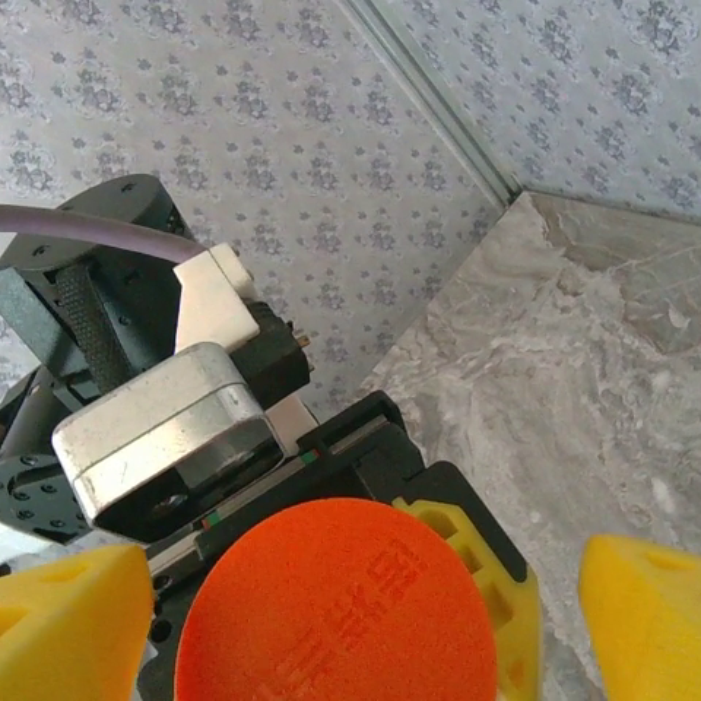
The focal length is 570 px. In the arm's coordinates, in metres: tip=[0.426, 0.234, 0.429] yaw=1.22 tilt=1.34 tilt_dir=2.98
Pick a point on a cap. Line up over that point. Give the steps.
Cap: at (335, 602)
Spot straight below the gripper: (364, 567)
Error right in the picture ≈ -0.004 m
Error up in the picture ≈ -0.006 m
Picture right, in the arm's axes = (cos(yaw), sin(yaw)) = (cos(1.22), sin(1.22)) = (0.344, 0.939)
Picture up, in the arm's axes = (-sin(yaw), cos(yaw)) = (-0.939, 0.344)
Move = error right * picture right + error up * picture up = -0.004 * (0.344, 0.939) + (-0.006) * (-0.939, 0.344) = (0.004, -0.006) m
New position = tip + move = (0.426, 0.234) + (0.004, -0.006) = (0.430, 0.228) m
Distance to move = sqrt(0.004^2 + (-0.006)^2) = 0.007 m
Lined up before the move (within 0.02 m)? 0.007 < 0.02, so yes
